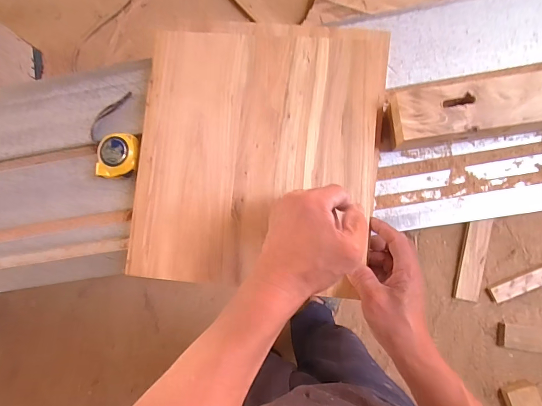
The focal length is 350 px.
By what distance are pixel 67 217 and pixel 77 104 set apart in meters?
0.168

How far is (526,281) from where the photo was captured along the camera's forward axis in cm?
116.7

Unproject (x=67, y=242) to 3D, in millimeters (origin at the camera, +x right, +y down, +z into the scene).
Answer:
(-294, 57, 501)

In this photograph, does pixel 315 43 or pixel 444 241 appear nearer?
pixel 315 43

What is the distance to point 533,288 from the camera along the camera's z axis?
1.169 m

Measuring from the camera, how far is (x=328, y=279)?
0.994 feet

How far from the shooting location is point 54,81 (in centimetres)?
52.2

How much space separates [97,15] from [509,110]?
63.27 inches

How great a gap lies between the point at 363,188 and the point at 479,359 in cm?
111.7

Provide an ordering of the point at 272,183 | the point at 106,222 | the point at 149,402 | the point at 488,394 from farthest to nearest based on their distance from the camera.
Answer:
1. the point at 488,394
2. the point at 106,222
3. the point at 272,183
4. the point at 149,402

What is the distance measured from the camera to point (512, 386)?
45.91 inches

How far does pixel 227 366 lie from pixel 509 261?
1.278m

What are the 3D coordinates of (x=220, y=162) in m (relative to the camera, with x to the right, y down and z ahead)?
(-0.065, -0.052, 0.447)

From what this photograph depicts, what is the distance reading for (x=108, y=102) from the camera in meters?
0.510

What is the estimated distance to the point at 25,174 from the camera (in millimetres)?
509

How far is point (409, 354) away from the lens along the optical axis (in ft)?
1.143

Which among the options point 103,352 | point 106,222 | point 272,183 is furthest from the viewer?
point 103,352

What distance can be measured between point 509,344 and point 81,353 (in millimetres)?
1542

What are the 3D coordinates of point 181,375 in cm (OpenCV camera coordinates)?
(-6.6, 12.7, 25.7)

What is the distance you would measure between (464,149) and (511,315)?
1.031m

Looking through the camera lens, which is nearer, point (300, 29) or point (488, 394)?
point (300, 29)

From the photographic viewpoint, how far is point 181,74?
459 millimetres

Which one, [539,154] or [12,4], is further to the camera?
[12,4]
